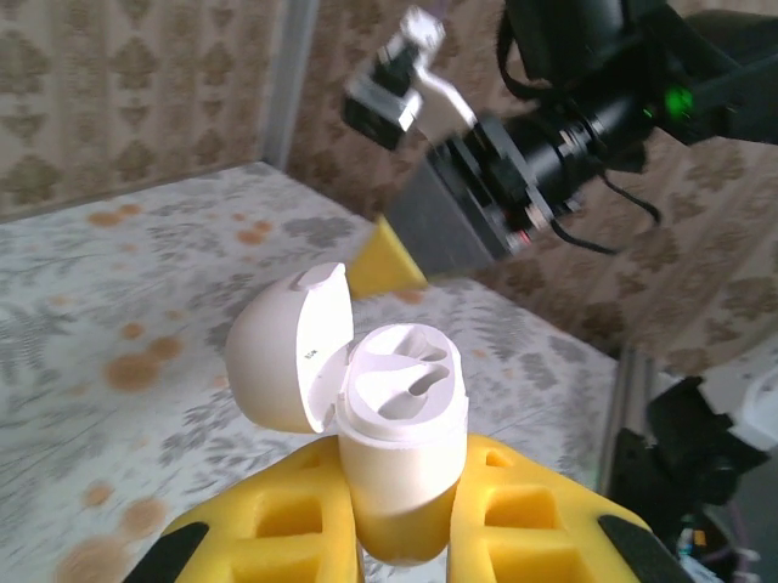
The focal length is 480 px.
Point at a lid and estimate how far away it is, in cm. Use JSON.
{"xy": [287, 343], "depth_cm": 6.5}
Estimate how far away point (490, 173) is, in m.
0.220
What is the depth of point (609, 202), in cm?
68.9
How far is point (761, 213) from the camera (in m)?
0.608
